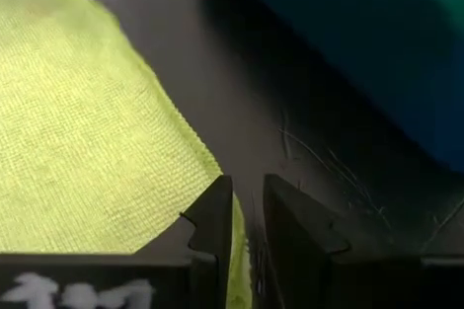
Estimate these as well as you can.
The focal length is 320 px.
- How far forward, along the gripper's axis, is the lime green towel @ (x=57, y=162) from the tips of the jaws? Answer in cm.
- 2.0 cm
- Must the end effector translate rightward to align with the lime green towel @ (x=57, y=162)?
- no
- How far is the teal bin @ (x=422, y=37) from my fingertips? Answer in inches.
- 3.2 in
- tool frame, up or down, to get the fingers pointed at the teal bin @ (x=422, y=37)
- up
